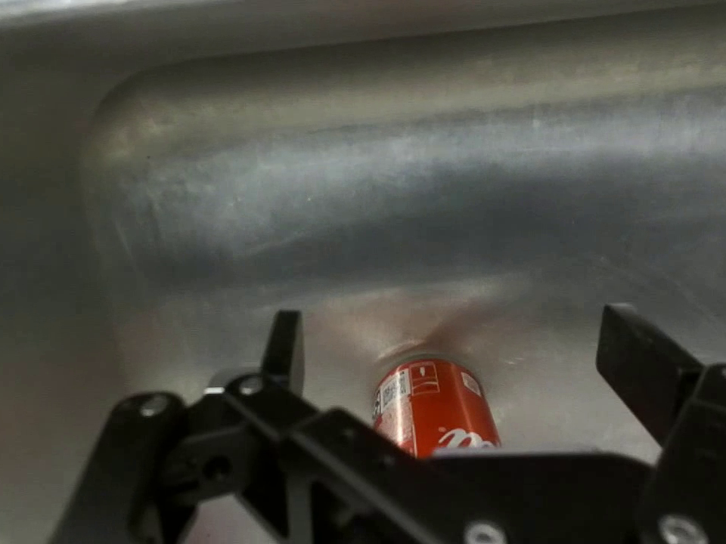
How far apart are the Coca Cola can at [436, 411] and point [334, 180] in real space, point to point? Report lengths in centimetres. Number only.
10.3
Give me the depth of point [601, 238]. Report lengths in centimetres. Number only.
24.2
